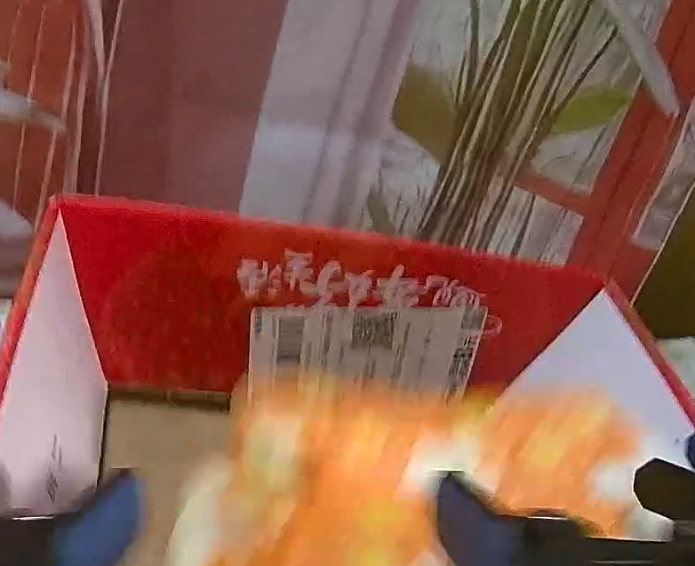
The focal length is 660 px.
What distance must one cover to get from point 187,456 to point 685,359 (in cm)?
48.5

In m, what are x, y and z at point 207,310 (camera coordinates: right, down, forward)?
(-0.070, 0.013, 0.331)

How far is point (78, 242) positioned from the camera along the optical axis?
11.69 inches

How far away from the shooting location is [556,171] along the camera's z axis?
1.690 feet

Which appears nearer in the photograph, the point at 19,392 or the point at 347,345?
the point at 19,392

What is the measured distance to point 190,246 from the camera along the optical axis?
31.0 cm

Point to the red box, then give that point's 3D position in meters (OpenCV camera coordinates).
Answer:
(155, 294), at (-0.095, 0.005, 0.321)

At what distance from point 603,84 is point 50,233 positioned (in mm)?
412

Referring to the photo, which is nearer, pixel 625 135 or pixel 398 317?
pixel 398 317

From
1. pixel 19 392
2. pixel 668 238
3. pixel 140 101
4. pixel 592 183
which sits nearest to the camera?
pixel 19 392

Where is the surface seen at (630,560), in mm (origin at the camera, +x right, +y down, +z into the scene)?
(44, 41, 88)

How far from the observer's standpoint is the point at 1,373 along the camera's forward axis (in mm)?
198

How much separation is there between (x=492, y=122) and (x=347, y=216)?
0.134m

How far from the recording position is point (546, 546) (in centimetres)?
9.3

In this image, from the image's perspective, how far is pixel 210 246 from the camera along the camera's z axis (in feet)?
1.023

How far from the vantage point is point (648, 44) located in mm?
462

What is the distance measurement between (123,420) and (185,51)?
24.6 cm

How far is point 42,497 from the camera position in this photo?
0.698 feet
